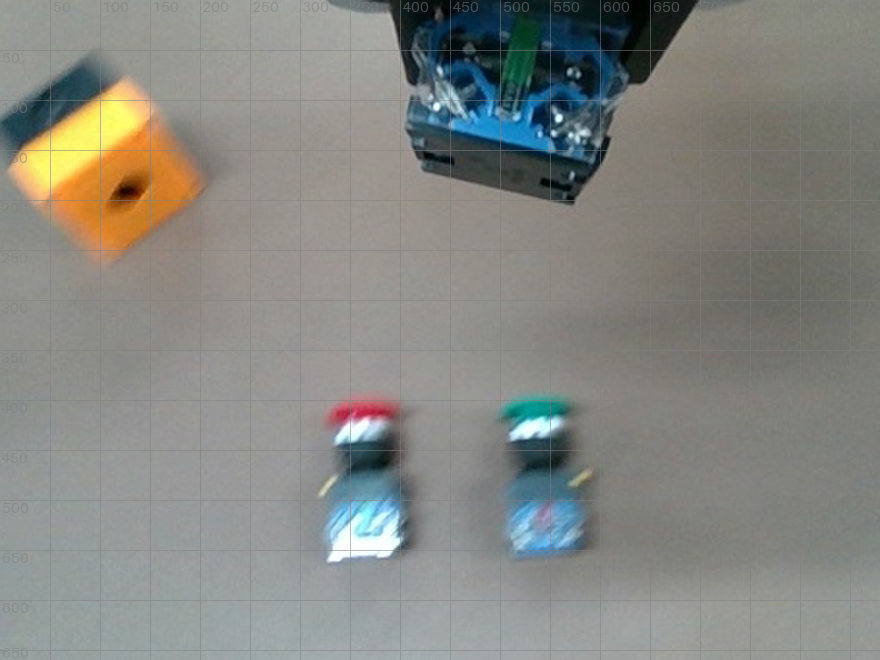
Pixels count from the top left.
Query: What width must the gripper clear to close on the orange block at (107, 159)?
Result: 80 mm
